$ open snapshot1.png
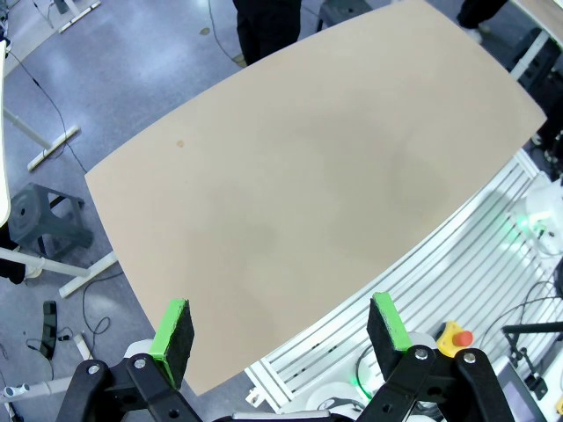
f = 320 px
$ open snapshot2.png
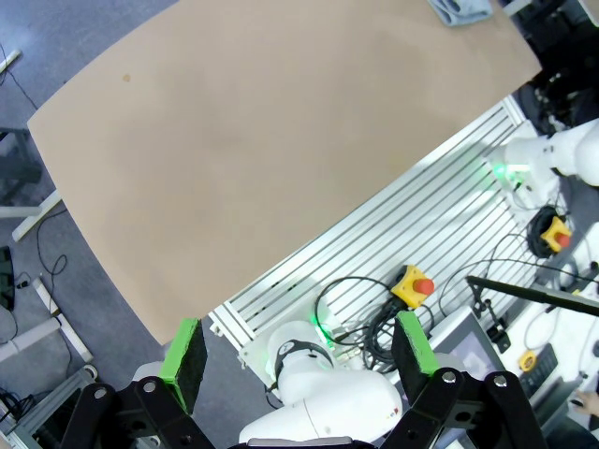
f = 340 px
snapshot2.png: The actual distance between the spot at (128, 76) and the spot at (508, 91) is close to 89.0cm.
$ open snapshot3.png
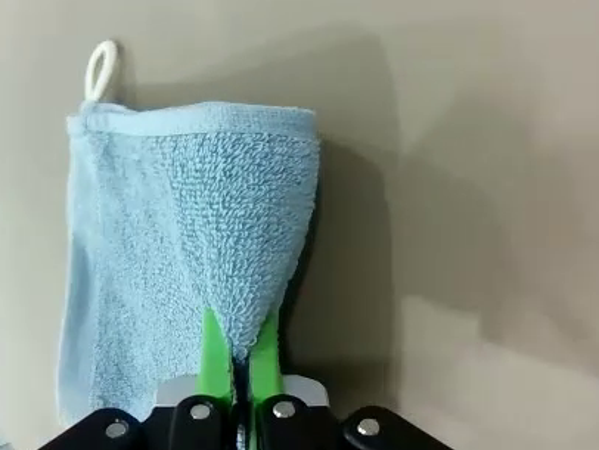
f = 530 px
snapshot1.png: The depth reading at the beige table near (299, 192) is 66.6cm.
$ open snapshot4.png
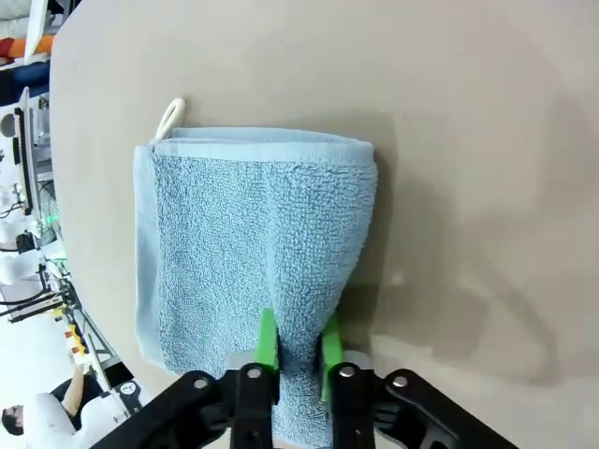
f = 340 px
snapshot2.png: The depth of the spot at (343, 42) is 64.0cm.
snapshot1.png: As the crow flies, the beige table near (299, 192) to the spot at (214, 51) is 172.3cm.
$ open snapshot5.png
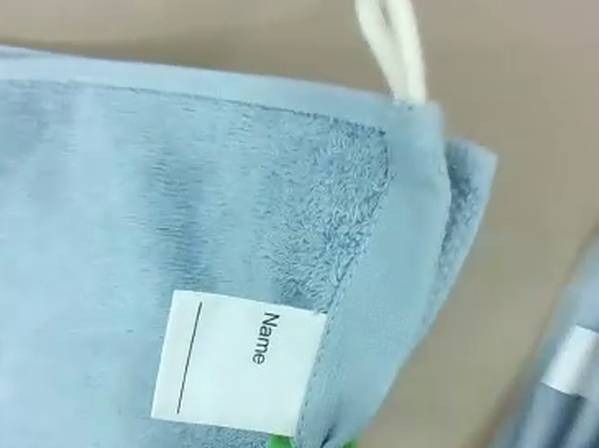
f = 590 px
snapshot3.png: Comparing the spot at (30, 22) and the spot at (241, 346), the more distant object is the spot at (30, 22).
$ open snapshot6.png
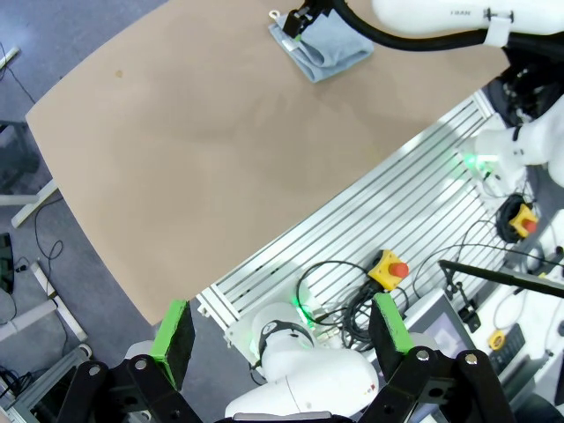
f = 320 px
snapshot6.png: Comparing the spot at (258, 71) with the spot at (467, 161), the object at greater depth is the spot at (467, 161).
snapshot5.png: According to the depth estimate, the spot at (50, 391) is 21.0cm from the camera.
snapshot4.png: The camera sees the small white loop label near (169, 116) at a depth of 20.4cm.
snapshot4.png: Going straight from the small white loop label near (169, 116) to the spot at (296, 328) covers 15.9cm.
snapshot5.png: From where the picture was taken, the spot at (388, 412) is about 25.0cm away.
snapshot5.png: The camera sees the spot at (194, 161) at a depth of 17.8cm.
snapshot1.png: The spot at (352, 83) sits 73.9cm from the camera.
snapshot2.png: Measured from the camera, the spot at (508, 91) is 68.9cm away.
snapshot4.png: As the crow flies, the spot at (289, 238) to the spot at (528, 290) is 9.1cm.
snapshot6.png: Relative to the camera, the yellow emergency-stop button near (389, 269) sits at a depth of 75.6cm.
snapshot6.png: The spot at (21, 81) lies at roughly 133.7cm from the camera.
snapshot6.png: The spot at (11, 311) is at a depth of 137.8cm.
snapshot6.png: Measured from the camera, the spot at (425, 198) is 82.9cm away.
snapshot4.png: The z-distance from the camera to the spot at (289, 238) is 12.8cm.
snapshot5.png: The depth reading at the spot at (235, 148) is 17.2cm.
